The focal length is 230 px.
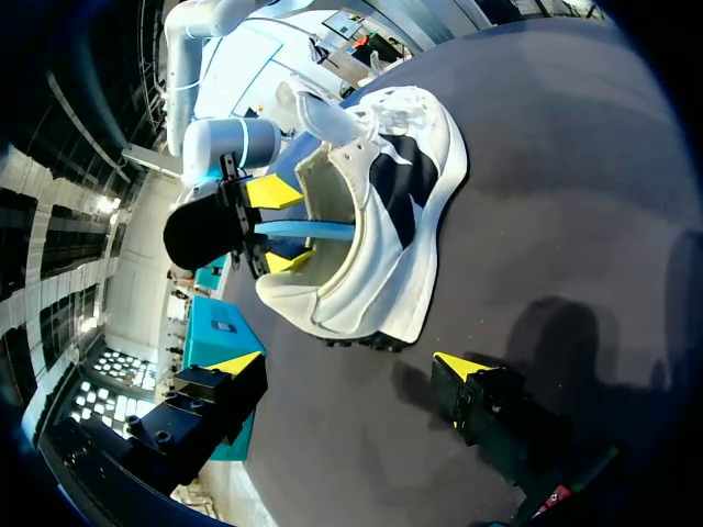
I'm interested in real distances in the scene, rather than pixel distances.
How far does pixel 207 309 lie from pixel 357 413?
1.515 ft

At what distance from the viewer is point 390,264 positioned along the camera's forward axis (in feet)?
0.501

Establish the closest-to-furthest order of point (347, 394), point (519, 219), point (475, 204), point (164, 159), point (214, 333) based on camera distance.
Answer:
point (519, 219) → point (475, 204) → point (347, 394) → point (214, 333) → point (164, 159)

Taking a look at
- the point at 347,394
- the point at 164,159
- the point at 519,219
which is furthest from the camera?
the point at 164,159

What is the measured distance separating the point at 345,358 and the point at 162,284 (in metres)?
6.781

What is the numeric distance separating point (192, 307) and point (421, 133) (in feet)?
1.823

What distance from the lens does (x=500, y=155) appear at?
0.159 meters

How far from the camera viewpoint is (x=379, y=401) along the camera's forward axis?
18.4 cm

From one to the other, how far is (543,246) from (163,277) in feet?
22.811

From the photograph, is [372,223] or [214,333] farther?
[214,333]

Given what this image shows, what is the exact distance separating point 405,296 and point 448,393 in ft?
0.315

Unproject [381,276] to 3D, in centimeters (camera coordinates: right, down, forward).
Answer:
(2.1, 0.5, 15.1)

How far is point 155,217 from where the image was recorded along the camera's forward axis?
185.54 inches

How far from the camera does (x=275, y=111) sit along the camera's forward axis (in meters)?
3.047

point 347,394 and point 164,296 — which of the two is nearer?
point 347,394

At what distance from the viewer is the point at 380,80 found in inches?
15.45

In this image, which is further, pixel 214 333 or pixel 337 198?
pixel 214 333

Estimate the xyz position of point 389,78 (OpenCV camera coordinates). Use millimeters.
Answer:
(84, -404, 365)

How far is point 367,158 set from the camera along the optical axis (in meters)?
0.144

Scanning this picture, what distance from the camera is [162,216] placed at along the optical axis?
4.786 meters

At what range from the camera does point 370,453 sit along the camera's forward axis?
166 millimetres

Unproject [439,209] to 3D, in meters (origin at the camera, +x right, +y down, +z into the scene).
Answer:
(0.076, -0.050, 0.181)

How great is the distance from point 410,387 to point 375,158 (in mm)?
177
